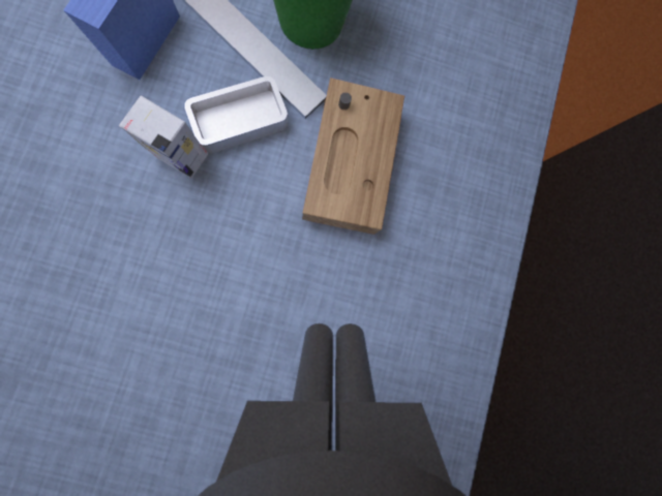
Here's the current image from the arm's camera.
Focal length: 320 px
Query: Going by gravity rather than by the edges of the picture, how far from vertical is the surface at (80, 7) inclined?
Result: 90°.
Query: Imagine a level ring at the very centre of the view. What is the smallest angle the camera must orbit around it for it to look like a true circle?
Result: 8°.
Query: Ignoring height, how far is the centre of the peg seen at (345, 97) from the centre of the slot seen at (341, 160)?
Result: 4.4 cm.
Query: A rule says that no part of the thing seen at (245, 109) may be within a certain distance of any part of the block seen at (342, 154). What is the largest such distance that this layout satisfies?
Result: 2.8 cm.
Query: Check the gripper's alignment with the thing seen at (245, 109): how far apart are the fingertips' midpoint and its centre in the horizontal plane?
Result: 17.3 cm.
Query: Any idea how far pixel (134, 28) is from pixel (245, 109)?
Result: 9.1 cm.
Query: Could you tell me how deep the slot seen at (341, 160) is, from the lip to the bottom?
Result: 0.5 cm.
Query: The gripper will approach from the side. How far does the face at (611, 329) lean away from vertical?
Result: 0°.
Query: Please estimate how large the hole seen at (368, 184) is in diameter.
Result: 0.9 cm.
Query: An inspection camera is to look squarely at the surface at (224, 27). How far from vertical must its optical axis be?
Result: 0°.
